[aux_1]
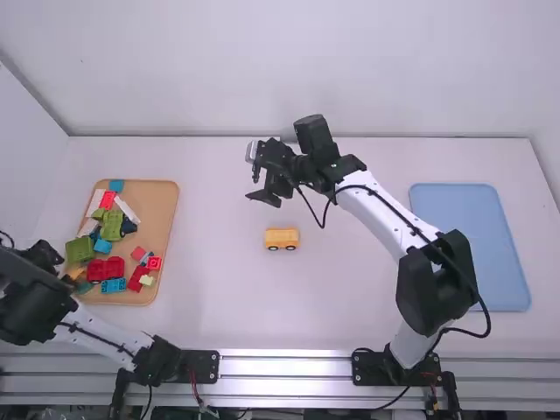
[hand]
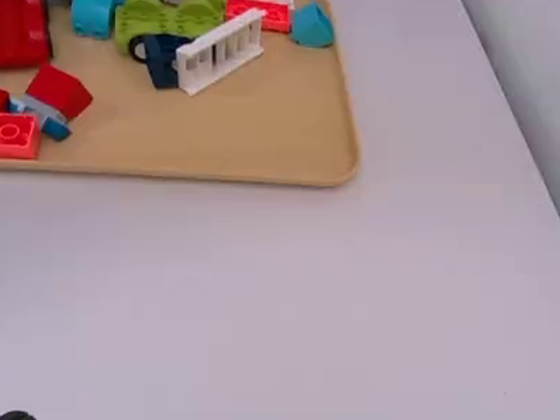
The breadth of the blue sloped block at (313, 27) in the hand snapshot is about 39 mm.
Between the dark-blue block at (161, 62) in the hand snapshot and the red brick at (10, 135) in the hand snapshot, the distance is 130 mm.
